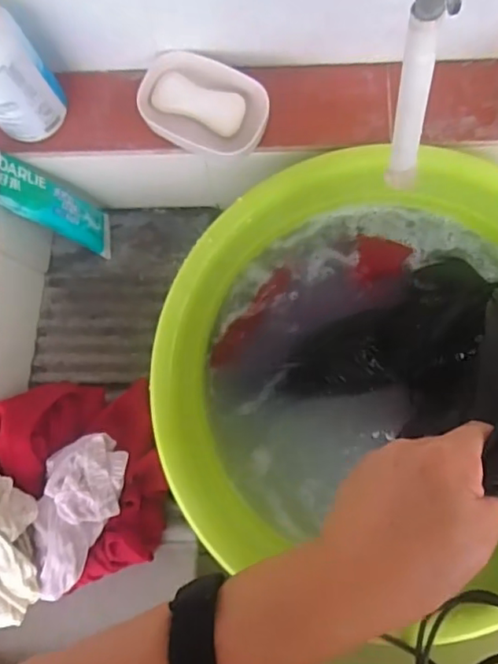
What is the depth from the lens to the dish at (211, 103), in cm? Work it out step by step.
Opposite edges: (140, 82), (265, 129)
Real size parallel to the image plane ≈ 12.5 cm
Apparent size = √((265 − 140)² + (129 − 82)²) = 134 px
Focal length ≈ 590 px
Depth = focal length × real size / apparent size = 590 × 12.5 / 134 = 55.0 cm
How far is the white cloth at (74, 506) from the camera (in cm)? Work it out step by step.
Opposite edges: (93, 433), (56, 600)
Real size parallel to the image plane ≈ 15.0 cm
Apparent size = √((93 − 56)² + (600 − 433)²) = 171 px
Depth = focal length × real size / apparent size = 590 × 15.0 / 171 = 51.8 cm
